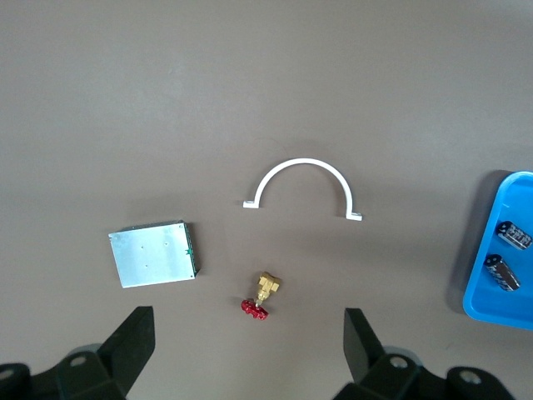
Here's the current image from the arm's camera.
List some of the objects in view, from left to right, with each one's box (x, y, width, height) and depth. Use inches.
1. silver metal box: [108, 221, 89, 67], 21.3 in
2. white plastic arch: [243, 158, 119, 63], 21.0 in
3. brass valve: [254, 272, 27, 35], 22.1 in
4. blue plastic tray: [463, 172, 70, 158], 22.6 in
5. black battery: [484, 254, 37, 38], 21.2 in
6. black battery: [496, 221, 37, 29], 20.8 in

